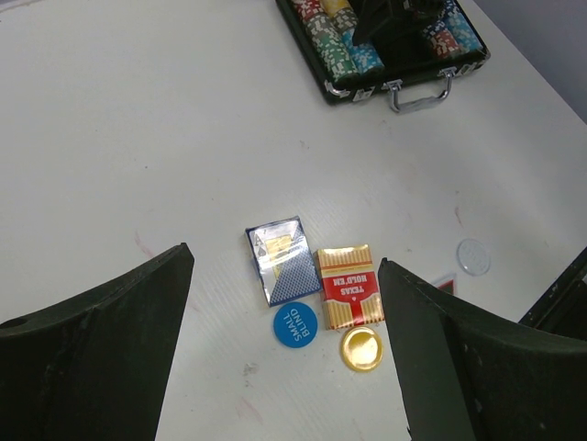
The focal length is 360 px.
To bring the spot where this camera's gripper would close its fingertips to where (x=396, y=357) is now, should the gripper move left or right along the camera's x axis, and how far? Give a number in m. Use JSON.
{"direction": "right", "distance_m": 0.043}

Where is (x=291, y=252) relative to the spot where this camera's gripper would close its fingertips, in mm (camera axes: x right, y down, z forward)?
(1, 12, 261)

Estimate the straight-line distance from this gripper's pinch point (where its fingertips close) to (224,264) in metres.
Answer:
0.273

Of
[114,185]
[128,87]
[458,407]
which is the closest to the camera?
[458,407]

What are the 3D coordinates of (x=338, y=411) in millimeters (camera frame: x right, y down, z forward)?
(47, 201, 387)

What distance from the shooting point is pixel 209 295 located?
39.6 cm

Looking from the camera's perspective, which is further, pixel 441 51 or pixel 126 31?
pixel 441 51

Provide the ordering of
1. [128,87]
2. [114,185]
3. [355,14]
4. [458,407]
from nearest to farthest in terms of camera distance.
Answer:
1. [458,407]
2. [114,185]
3. [128,87]
4. [355,14]

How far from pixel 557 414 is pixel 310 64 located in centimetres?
54.2

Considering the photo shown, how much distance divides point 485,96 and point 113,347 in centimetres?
66.3

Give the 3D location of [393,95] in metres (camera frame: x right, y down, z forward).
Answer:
(0.140, -0.186, 0.514)

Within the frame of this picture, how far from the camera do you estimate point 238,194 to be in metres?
0.441

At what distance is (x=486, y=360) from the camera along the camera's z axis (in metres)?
0.070

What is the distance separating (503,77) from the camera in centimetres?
61.4

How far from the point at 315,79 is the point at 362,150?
0.416 ft

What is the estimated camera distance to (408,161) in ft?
1.682

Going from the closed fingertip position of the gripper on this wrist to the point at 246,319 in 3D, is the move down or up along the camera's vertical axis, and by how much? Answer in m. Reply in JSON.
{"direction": "down", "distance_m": 0.085}

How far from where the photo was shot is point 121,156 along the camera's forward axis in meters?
0.423

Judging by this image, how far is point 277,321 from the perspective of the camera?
39.9cm

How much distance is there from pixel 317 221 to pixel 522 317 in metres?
0.305

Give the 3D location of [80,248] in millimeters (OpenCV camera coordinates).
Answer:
(-231, 25, 382)

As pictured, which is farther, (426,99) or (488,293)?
(426,99)

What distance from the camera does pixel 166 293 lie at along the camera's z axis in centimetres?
12.3

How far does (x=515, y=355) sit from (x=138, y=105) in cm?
48.5

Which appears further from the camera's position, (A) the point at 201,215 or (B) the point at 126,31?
(B) the point at 126,31

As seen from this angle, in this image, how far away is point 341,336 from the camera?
0.413m

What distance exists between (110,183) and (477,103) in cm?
55.7
